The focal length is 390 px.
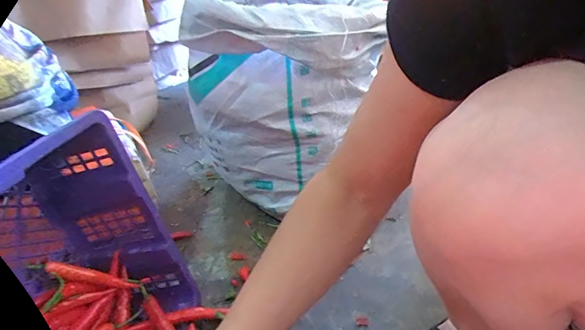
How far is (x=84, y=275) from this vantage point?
0.53m

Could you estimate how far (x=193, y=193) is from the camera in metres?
0.93

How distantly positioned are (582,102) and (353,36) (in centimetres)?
46.3

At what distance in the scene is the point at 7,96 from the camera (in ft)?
1.97

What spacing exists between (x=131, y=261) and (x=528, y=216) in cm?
55.9

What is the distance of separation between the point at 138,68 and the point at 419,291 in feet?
3.25

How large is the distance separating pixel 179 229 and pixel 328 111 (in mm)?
393

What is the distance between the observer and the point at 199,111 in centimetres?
73.9

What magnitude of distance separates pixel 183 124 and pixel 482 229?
1253 mm

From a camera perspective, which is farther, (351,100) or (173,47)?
(173,47)

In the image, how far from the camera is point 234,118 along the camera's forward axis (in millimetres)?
692

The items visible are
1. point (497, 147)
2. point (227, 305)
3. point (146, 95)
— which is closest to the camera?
point (497, 147)

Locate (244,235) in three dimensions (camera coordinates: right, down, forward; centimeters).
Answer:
(-9.9, 14.4, 80.5)

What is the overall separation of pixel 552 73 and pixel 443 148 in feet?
0.19

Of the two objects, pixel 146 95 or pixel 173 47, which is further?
pixel 173 47

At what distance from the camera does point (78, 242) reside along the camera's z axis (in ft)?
1.82

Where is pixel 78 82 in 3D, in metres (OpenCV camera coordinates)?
(-0.572, -0.221, 1.049)

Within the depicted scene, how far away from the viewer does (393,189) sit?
0.35m

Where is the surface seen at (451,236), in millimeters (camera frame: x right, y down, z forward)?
(81, 36, 200)

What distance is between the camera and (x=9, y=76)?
1.970 ft

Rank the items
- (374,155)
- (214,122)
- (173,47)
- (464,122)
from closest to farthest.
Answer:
(464,122)
(374,155)
(214,122)
(173,47)

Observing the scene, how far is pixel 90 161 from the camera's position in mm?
512

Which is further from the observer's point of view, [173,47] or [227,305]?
[173,47]
